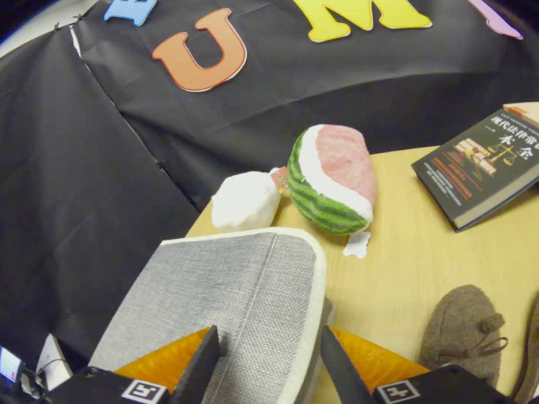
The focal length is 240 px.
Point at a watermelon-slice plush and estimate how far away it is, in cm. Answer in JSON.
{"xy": [332, 181], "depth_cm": 33.8}
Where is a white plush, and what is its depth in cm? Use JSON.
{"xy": [245, 200], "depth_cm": 43.4}
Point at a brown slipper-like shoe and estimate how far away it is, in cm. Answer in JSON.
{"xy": [470, 314], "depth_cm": 15.7}
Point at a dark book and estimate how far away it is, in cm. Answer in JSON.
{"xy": [467, 180], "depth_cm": 27.6}
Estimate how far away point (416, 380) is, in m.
0.060
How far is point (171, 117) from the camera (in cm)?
70.6
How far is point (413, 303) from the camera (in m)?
0.256
